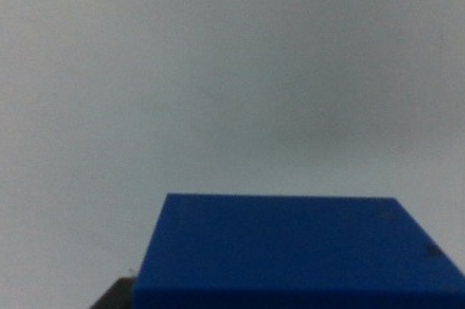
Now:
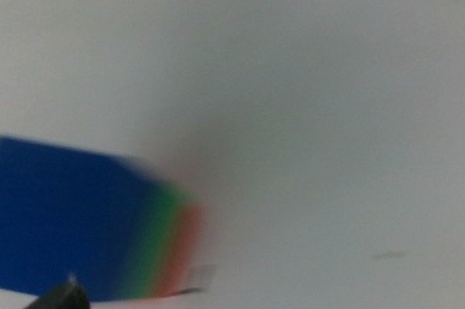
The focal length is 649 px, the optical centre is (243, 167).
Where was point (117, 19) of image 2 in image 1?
out of view
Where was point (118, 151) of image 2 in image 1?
out of view
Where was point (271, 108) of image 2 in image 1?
out of view
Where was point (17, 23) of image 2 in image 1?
out of view
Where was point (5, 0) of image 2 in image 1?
out of view
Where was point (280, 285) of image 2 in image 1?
out of view
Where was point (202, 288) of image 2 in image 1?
out of view
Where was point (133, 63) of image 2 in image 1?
out of view
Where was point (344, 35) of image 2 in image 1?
out of view
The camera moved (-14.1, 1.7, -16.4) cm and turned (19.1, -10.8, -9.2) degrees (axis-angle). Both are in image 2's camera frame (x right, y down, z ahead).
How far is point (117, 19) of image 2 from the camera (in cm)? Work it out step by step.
Match in image 1: out of view, so can't triangulate
Estimated depth ≈ 39.1 cm
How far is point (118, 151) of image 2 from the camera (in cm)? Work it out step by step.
Match in image 1: out of view, so can't triangulate
Estimated depth ≈ 37.3 cm
